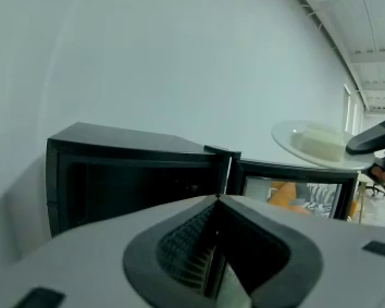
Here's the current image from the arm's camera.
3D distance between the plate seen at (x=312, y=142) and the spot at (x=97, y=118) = 76.8 cm
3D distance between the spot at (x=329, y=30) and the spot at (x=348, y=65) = 102.0 cm
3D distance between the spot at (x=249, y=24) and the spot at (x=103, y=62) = 96.5 cm
